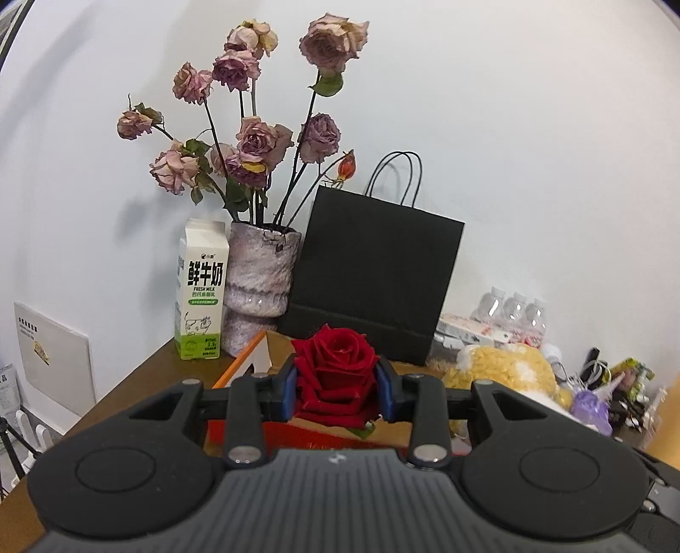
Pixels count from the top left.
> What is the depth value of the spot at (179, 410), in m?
Looks like 0.074 meters.
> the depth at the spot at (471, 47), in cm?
Maybe 52.2 centimeters.
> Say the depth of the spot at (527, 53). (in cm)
Close to 51.4 centimeters.
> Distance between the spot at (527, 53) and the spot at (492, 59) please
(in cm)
Around 11.9 centimeters.
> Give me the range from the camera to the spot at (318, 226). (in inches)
That's 20.1 inches.
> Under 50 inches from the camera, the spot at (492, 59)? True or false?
True.
